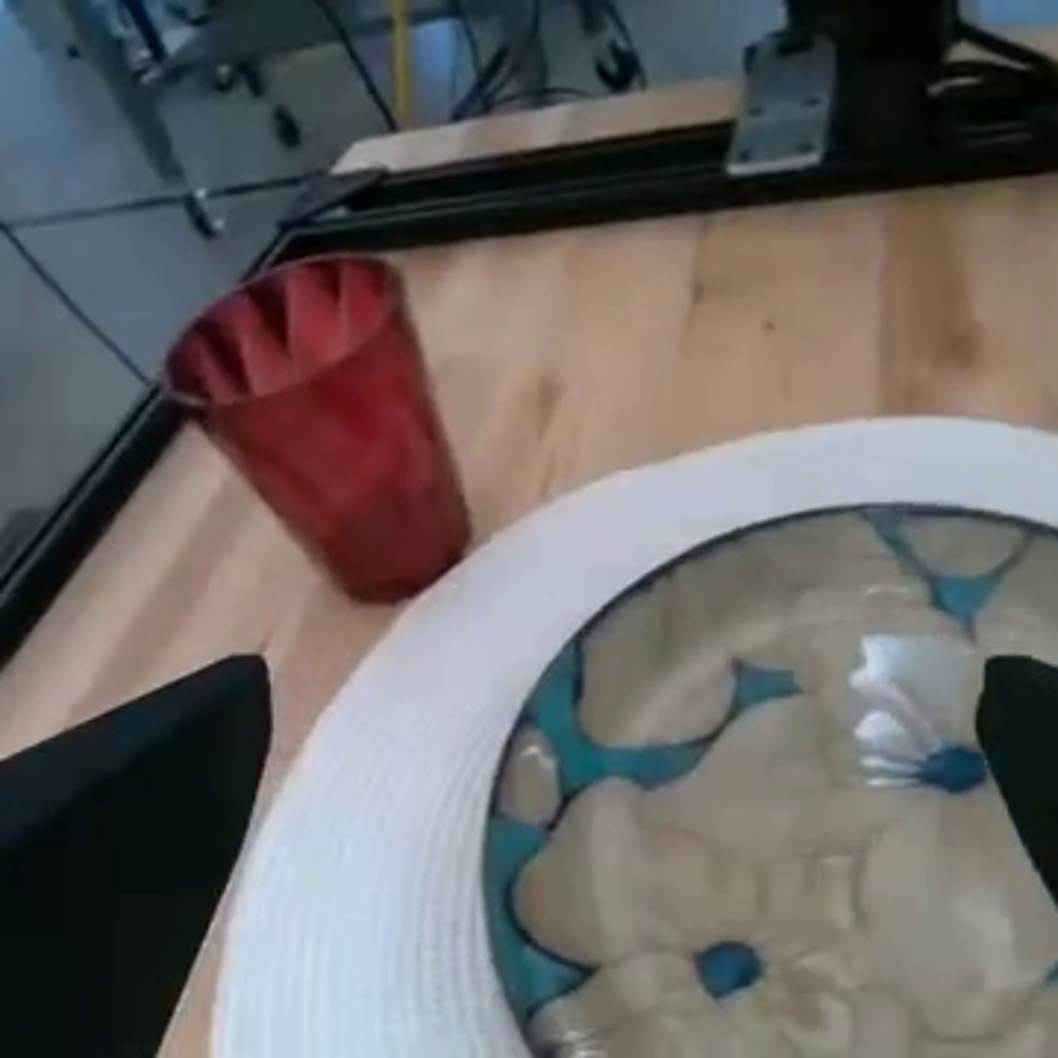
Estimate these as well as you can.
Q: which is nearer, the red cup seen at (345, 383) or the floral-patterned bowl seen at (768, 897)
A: The floral-patterned bowl.
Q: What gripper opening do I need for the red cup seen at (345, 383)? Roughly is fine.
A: Around 8 cm.
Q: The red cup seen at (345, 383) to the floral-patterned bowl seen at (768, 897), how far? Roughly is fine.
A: Around 21 cm.
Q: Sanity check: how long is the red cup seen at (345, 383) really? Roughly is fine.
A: Around 13 cm.
